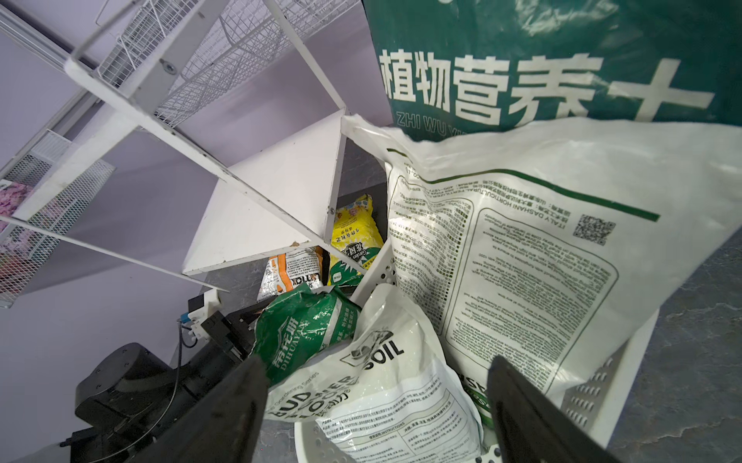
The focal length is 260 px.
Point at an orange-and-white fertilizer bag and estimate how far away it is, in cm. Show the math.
Pixel: (287, 272)
Opposite edges: (261, 279), (320, 265)
Span in pixels = √((320 − 261)² + (279 − 265)²) = 61 px
Real span ≈ 10.6 cm
Depth = focal length × real span ÷ span in pixels = 260 × 10.6 ÷ 61 = 45.2 cm
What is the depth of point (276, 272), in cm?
42.7
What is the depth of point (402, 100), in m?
0.195
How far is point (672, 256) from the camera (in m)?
0.102
